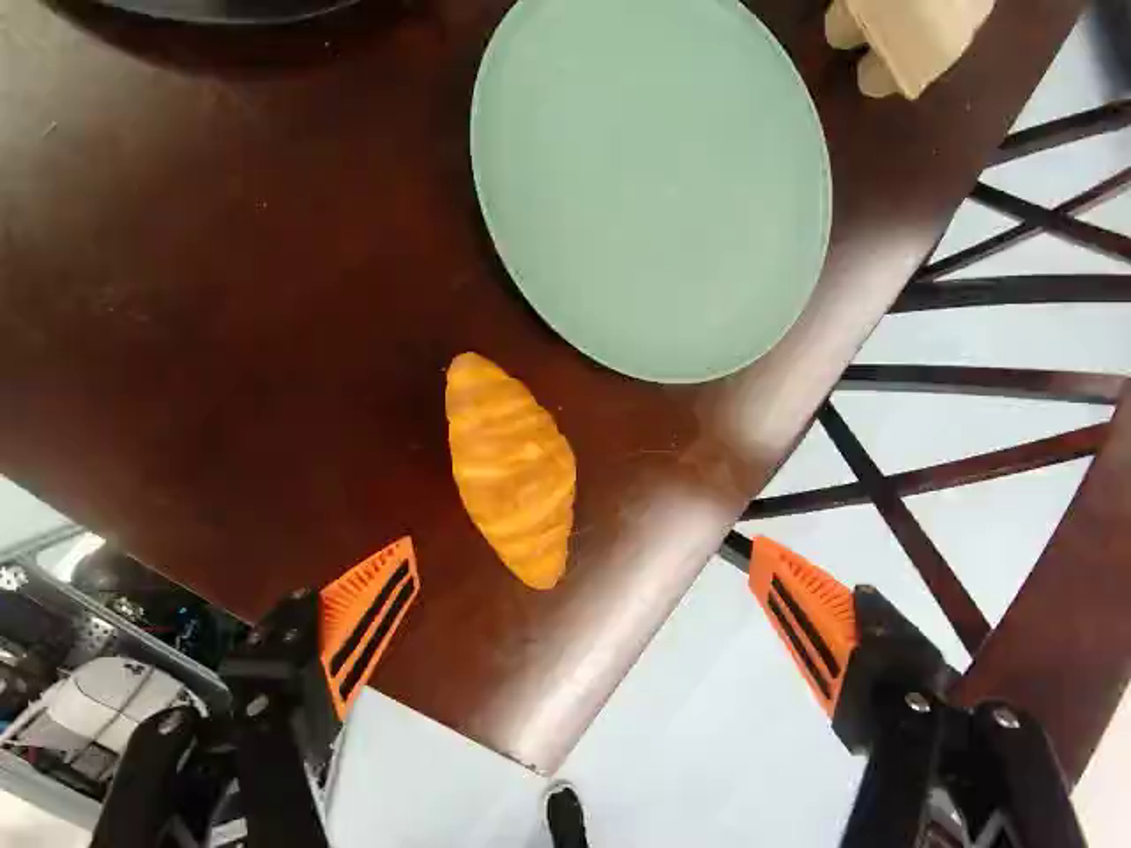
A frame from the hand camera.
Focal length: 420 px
Q1. What width must the gripper clear to close on the croissant in cm? Round it.
A1. approx. 7 centimeters

Q2. Is the table farther from the camera than the plate, or is it the other way around?
A2. the plate

